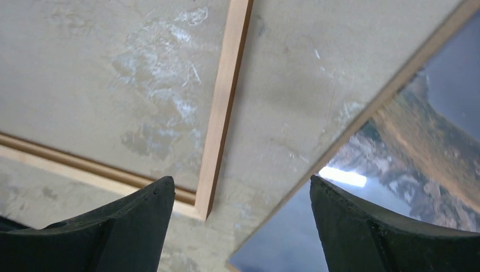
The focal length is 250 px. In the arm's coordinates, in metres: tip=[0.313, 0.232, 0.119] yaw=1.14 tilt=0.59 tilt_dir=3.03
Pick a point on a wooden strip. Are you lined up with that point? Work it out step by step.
Wooden strip: at (239, 12)
Going straight down, the gripper lands at: (263, 140)
Offset right in the picture ≈ -0.020 m
Offset up in the picture ≈ 0.112 m
Picture right, in the arm's axes = (cos(yaw), sin(yaw)) = (cos(1.14), sin(1.14)) = (0.418, 0.909)
Picture up, in the arm's axes = (-sin(yaw), cos(yaw)) = (-0.909, 0.418)
Move = offset right · picture right + offset up · picture up = -0.020 · (0.418, 0.909) + 0.112 · (-0.909, 0.418) = (-0.110, 0.029) m
Target = tip + move = (0.313, 0.232) + (-0.110, 0.029) = (0.203, 0.261) m
Length of the move = √((-0.110)² + 0.029²) = 0.114 m
Lined up (within 0.02 m)? 0.114 ≥ 0.02, so no
